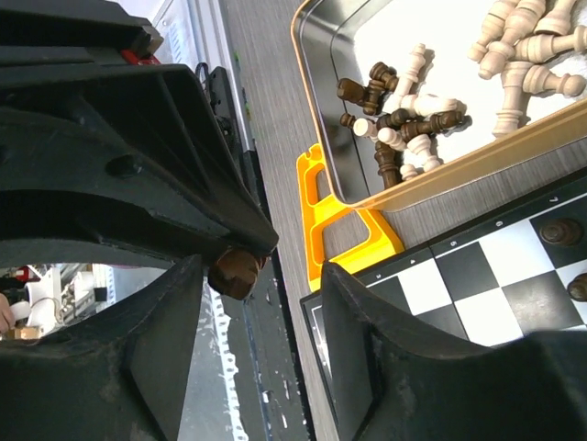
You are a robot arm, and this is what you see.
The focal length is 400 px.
1. Is the point at <188, 353> nearer than 50 mm to the camera or not?
no
2. what depth is the point at <38, 99> at
In mm, please.
approximately 84 mm
3. Tell me if the point at <442, 27> is beyond 400 mm from the camera.
no
4. Tell me the distance from the viewpoint to the point at <546, 93>. In mm, please.
approximately 249 mm
5. Tell me the distance from the viewpoint to the point at <127, 178>. In mm, please.
approximately 107 mm
6. ok so the point at <448, 340> and the point at <60, 299>, which one is further away from the camera in this shot
the point at <60, 299>
7. What is the distance between the point at <448, 340> and the point at <38, 99>, measured point to point, in mm?
approximately 99 mm
